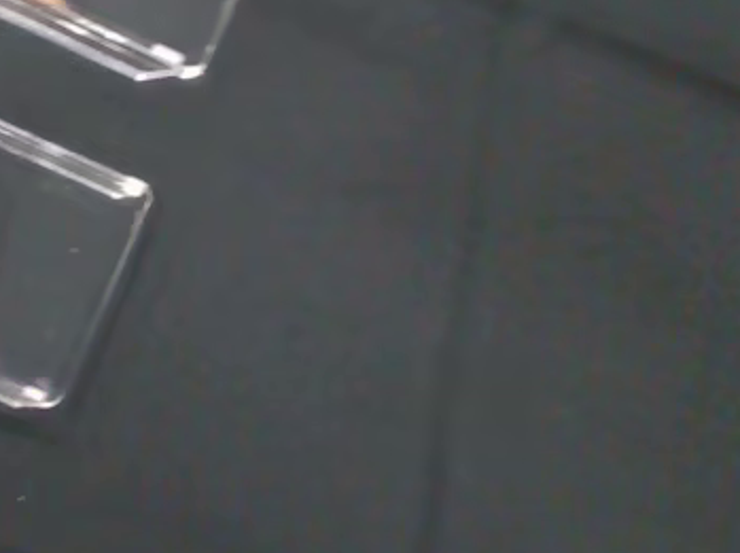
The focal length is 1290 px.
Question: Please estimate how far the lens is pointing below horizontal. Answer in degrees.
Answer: Approximately 55°

